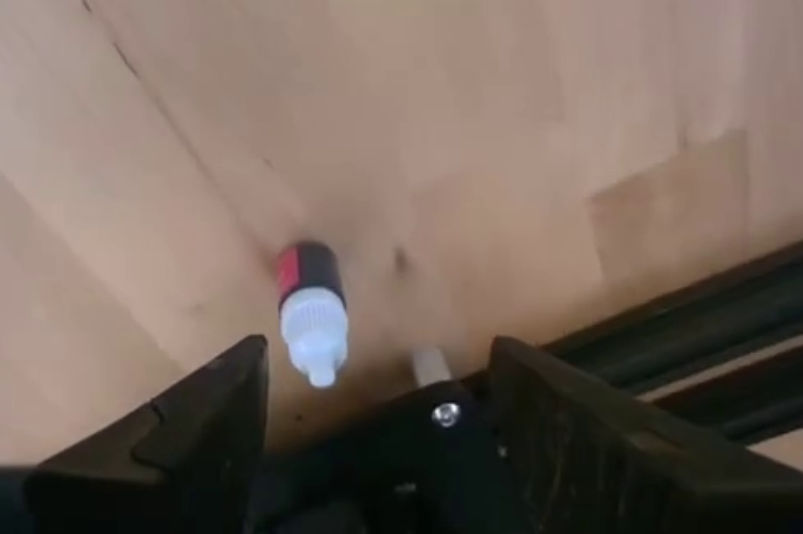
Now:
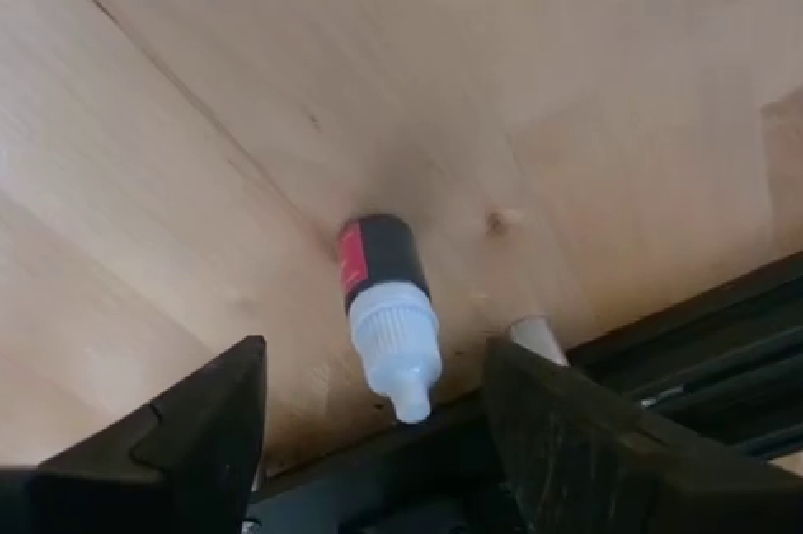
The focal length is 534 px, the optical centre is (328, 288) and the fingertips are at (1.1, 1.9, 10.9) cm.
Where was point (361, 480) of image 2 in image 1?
[278, 481]
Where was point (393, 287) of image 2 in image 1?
[318, 292]
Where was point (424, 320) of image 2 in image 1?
[339, 321]
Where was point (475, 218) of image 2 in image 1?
[386, 255]
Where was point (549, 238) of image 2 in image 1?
[440, 278]
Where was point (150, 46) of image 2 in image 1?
[157, 93]
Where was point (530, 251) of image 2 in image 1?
[426, 287]
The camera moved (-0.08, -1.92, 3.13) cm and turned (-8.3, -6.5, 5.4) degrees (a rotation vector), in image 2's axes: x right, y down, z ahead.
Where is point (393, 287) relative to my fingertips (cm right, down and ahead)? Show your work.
In image 1: (318, 292)
Lens distortion: small
Corrected for the turn = (318, 292) rotated by (8.3, 6.5, -5.4) degrees = (376, 212)
Disparity in y = 212 - 287 = -75 px
Pixels from centre = 212 - 288 = -76 px
Depth = (focal length * move down - pixels from centre * move ahead) / disparity = (534 * (-1.92) - (-76) * 3.13) / (-75) = (-1025.28 - (-237.88)) / (-75) = -787.4 / (-75) = 10.5 cm
Right of the camera = (x - centre x) * depth / focal length = (393 - 328) * 10.5 / 534 = 1.3 cm
Down from the camera = (y - centre y) * depth / focal length = (287 - 288) * 10.5 / 534 = 0.0 cm
Offset = (right, down, depth) - fingertips = (1.3, 0.0, 10.5) - (1.1, 1.9, 10.9) = (0.2, -1.9, -0.4) cm
Would the fingertips close on that exact spot? no
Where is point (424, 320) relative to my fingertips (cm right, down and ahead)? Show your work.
In image 1: (339, 321)
Lens distortion: small
Corrected for the turn = (339, 321) rotated by (8.3, 6.5, -5.4) degrees = (400, 239)
Disparity in y = 239 - 320 = -81 px
Pixels from centre = 239 - 288 = -49 px
Depth = (focal length * move down - pixels from centre * move ahead) / disparity = (534 * (-1.92) - (-49) * 3.13) / (-81) = (-1025.28 - (-153.37)) / (-81) = -871.91 / (-81) = 10.8 cm
Right of the camera = (x - centre x) * depth / focal length = (424 - 328) * 10.8 / 534 = 1.9 cm
Down from the camera = (y - centre y) * depth / focal length = (320 - 288) * 10.8 / 534 = 0.6 cm
Offset = (right, down, depth) - fingertips = (1.9, 0.6, 10.8) - (1.1, 1.9, 10.9) = (0.8, -1.3, -0.1) cm
Would the fingertips close on that exact spot? maybe
